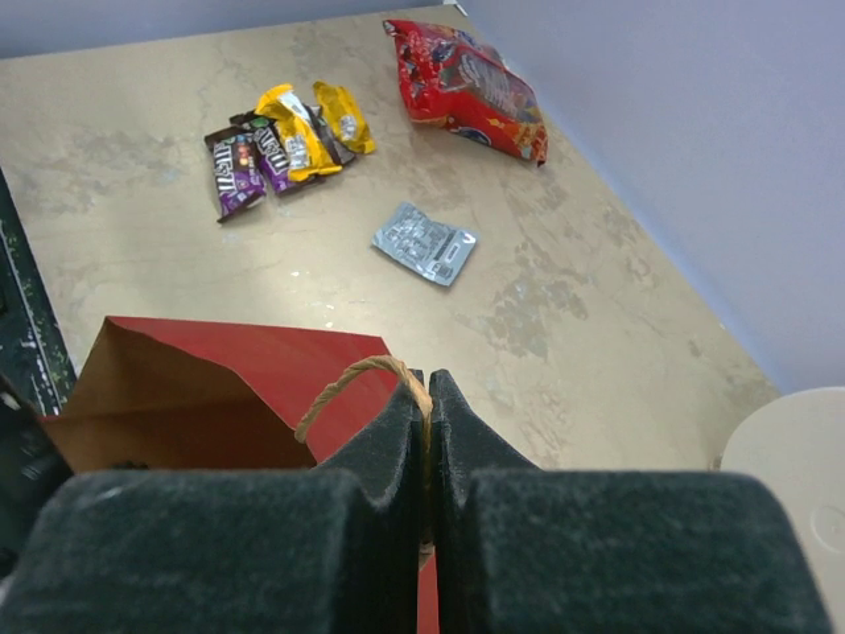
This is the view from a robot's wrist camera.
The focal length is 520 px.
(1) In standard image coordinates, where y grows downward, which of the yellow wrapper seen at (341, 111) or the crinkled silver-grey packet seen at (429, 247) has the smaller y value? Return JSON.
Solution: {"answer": "the yellow wrapper"}
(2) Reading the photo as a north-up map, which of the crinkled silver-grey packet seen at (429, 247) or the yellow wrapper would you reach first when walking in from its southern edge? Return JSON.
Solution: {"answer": "the crinkled silver-grey packet"}
